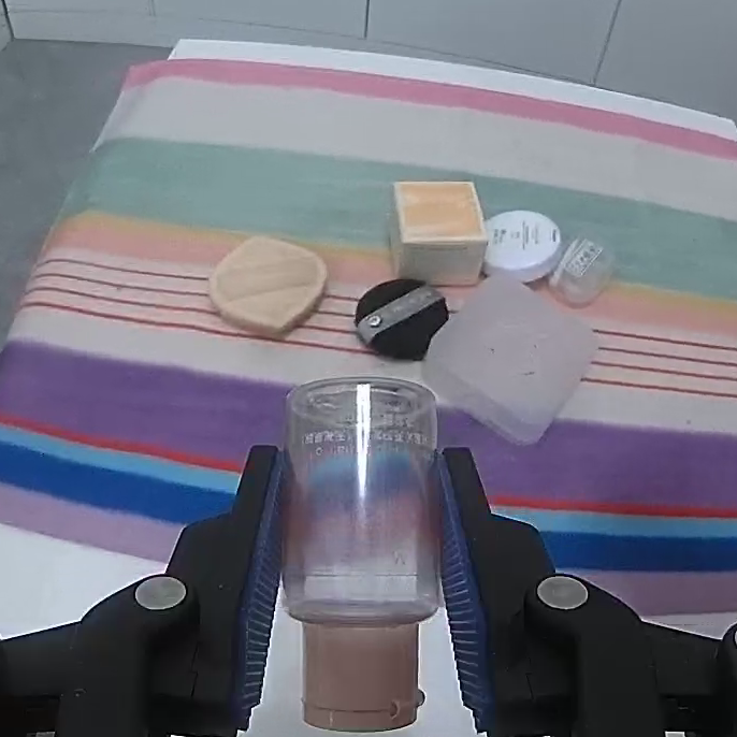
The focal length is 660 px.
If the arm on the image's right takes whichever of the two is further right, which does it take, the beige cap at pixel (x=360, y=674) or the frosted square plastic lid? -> the frosted square plastic lid
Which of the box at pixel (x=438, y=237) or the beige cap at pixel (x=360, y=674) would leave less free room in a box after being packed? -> the box
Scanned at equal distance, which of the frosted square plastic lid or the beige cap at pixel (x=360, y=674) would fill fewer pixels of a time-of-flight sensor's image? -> the beige cap
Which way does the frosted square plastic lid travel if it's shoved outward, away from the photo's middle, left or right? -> right
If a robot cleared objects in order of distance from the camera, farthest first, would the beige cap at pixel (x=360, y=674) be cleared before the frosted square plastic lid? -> no
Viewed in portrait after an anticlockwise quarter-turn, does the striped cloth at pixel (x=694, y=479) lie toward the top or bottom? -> top
